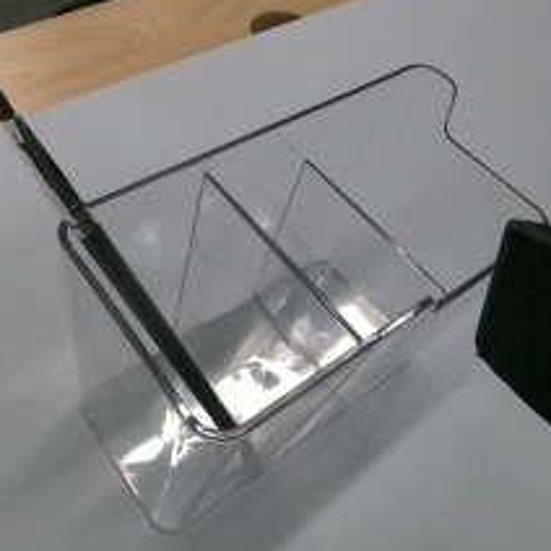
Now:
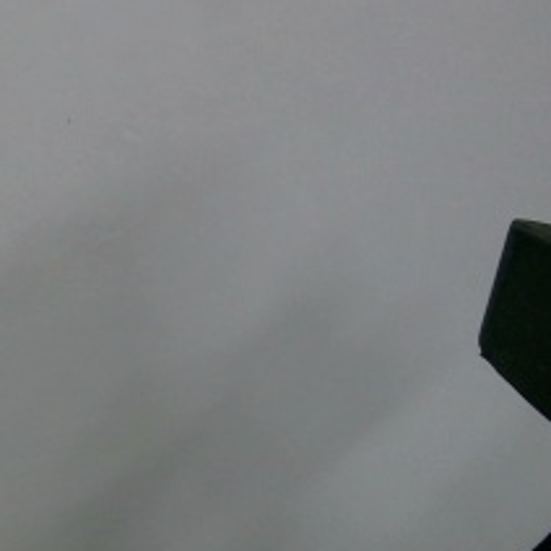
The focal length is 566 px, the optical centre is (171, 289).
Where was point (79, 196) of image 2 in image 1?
out of view
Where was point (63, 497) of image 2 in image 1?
out of view
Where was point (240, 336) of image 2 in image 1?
out of view
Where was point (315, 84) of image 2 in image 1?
out of view
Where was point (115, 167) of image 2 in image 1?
out of view
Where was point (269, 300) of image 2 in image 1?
out of view
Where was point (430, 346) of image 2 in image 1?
out of view
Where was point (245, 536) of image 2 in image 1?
out of view
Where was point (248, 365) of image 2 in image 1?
out of view
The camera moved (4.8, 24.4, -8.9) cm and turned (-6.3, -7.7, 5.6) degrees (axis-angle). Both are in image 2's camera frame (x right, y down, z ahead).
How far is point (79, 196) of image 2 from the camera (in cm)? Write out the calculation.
In image 1: out of view, so can't triangulate
Estimated depth ≈ 20.4 cm
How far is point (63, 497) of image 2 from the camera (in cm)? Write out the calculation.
In image 1: out of view, so can't triangulate
Estimated depth ≈ 15.6 cm
